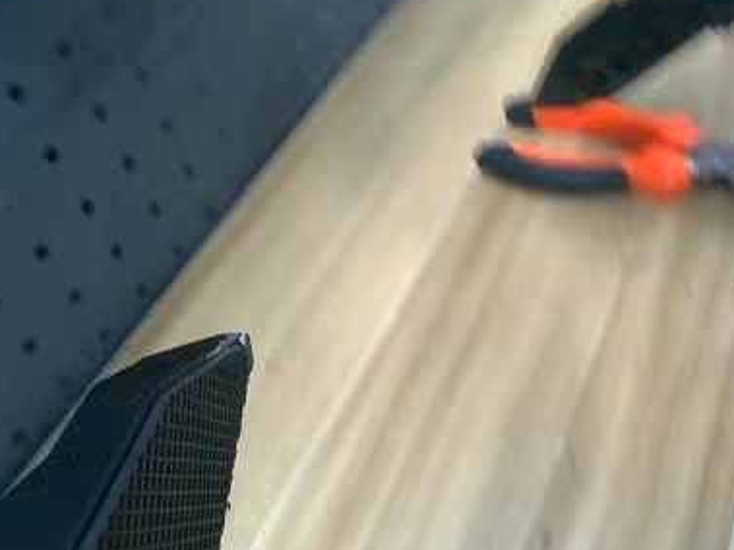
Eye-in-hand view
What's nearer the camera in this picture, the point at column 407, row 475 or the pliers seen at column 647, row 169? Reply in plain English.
In this photo, of the point at column 407, row 475 and the pliers seen at column 647, row 169, the one closer to the camera is the point at column 407, row 475.
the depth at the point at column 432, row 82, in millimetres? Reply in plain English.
From the lens, the point at column 432, row 82 is about 373 mm away.
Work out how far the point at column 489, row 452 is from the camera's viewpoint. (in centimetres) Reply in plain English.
The point at column 489, row 452 sits 24.7 cm from the camera.
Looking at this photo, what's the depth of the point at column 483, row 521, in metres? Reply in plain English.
The range from the camera to the point at column 483, row 521 is 0.233 m.
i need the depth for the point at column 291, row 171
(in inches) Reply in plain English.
Measured from the camera, the point at column 291, row 171 is 14.0 in away.
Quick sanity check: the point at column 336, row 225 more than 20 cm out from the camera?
yep
